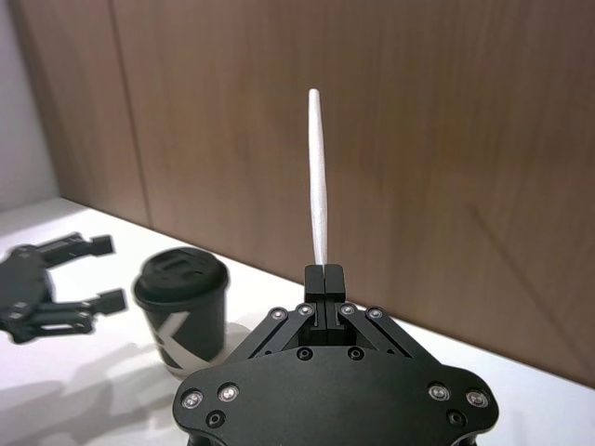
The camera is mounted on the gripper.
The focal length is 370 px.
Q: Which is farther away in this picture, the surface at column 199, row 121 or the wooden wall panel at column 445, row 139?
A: The surface at column 199, row 121.
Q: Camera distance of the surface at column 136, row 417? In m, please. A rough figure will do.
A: Around 0.33 m.
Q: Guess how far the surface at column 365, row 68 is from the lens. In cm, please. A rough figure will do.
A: Around 36 cm.
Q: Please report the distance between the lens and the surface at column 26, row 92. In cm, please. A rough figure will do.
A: Around 74 cm.
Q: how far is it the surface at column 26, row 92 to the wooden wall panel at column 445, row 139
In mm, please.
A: Around 821 mm.
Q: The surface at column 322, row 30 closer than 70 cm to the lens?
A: Yes.
